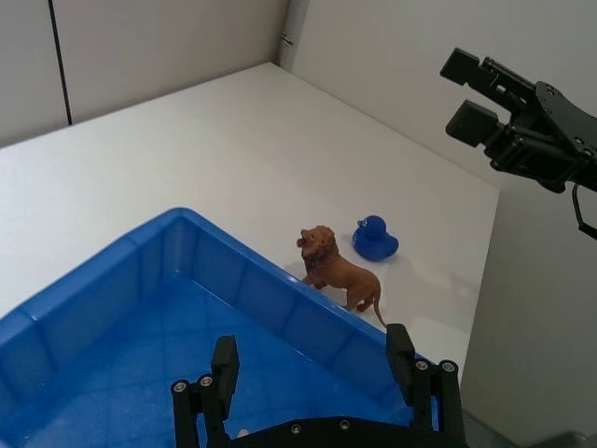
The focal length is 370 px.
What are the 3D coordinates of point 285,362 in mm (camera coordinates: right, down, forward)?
(-11, 115, 293)

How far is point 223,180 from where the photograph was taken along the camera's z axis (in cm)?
43.4

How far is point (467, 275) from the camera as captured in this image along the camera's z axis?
0.437 m

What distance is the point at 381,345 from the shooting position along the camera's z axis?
25.3 centimetres

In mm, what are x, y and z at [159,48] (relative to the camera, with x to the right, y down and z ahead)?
(-185, -224, 480)

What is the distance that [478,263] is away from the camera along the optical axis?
462 millimetres

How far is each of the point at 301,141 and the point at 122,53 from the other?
0.257 metres

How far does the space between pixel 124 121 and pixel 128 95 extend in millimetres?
49

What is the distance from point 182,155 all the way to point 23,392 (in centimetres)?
29.1

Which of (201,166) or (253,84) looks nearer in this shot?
(201,166)

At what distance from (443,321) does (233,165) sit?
0.299m

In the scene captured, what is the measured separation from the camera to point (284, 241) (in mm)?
394

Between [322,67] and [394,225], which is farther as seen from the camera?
[322,67]

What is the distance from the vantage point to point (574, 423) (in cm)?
76.4

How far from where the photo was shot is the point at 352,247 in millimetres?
418

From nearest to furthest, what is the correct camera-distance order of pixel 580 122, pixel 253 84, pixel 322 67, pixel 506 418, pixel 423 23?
pixel 580 122 → pixel 423 23 → pixel 253 84 → pixel 322 67 → pixel 506 418

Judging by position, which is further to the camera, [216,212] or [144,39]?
[144,39]

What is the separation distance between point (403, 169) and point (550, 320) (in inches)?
16.66

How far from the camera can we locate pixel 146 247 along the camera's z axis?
25.8cm

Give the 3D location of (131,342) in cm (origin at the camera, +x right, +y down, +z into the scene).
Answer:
(-12.4, 9.0, 26.7)

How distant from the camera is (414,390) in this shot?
0.150 meters

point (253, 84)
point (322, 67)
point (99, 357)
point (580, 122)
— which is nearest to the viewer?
point (580, 122)

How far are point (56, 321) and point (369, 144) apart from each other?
0.507 m
